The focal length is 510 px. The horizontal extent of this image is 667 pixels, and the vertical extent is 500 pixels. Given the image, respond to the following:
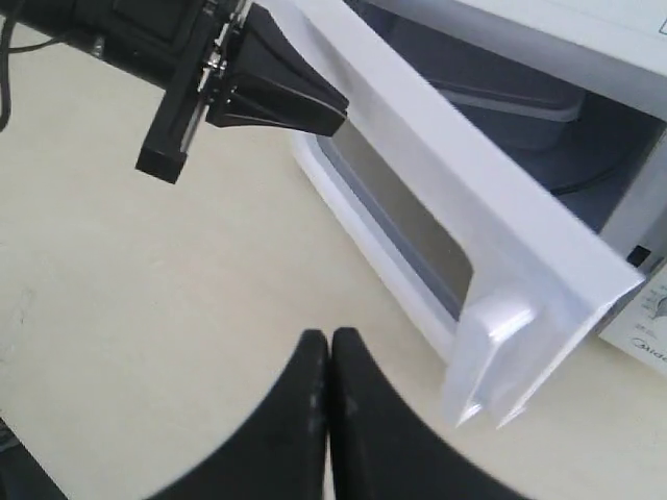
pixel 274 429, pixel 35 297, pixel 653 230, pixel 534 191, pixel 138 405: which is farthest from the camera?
pixel 35 297

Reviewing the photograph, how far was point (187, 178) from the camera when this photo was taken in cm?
61.1

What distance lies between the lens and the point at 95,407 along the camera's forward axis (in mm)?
471

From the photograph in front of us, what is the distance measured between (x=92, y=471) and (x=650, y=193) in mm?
472

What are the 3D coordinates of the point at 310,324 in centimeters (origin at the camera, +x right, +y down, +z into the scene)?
(-2.1, 9.3, 49.6)

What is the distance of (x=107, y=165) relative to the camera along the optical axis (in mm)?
634

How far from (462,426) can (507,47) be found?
0.301 meters

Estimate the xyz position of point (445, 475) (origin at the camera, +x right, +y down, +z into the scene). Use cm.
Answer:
(1.4, 3.1, 6.4)

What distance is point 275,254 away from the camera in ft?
1.782

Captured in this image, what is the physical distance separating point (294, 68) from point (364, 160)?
0.325 m

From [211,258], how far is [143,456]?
196 mm

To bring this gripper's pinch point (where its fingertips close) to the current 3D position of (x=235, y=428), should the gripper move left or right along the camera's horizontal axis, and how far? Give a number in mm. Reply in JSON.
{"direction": "left", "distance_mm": 84}

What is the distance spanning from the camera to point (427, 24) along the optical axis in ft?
1.059

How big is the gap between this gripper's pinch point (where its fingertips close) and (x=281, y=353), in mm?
376

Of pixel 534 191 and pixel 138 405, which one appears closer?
pixel 534 191

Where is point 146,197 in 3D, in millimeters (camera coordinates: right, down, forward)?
(-216, -37, 601)

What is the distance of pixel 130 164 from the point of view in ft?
2.073

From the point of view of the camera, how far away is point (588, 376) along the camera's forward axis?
44.5 cm

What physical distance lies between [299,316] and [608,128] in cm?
35.8

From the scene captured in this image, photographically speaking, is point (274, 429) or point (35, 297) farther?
point (35, 297)

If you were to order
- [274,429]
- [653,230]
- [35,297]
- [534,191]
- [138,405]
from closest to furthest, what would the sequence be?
[274,429]
[534,191]
[653,230]
[138,405]
[35,297]

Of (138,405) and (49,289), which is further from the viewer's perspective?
(49,289)

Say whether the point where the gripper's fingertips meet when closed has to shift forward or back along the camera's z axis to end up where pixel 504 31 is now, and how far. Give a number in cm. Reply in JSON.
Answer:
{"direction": "forward", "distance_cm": 18.8}

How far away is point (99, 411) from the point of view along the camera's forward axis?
469 millimetres

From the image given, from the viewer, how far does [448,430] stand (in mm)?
432

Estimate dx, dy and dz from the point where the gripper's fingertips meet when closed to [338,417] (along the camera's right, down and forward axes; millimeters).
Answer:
(2, 2, -27)

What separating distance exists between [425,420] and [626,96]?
295 millimetres
